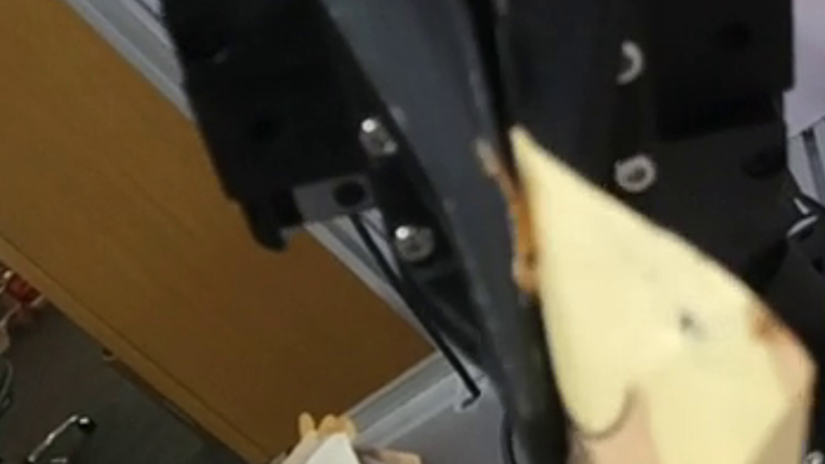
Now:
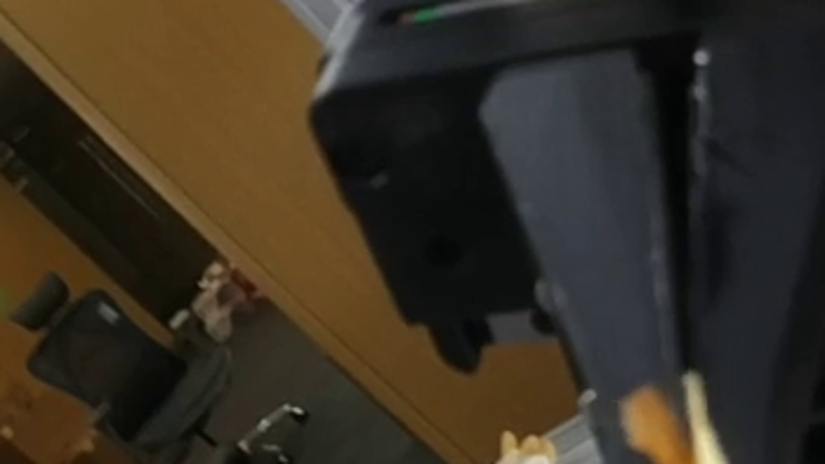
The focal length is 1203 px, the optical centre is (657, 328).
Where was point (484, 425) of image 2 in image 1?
[275, 417]
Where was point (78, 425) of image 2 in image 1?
out of view
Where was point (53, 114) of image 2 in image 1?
out of view
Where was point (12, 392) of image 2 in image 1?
out of view
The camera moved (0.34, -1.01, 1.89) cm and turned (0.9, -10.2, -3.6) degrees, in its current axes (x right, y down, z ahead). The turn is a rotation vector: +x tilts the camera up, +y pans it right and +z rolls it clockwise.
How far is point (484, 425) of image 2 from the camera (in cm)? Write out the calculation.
In image 1: (275, 417)
Lens distortion: too large to triangulate
Estimated depth ≈ 173.0 cm
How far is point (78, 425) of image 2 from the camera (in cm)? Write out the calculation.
In image 1: out of view, so can't triangulate
Estimated depth ≈ 591.3 cm
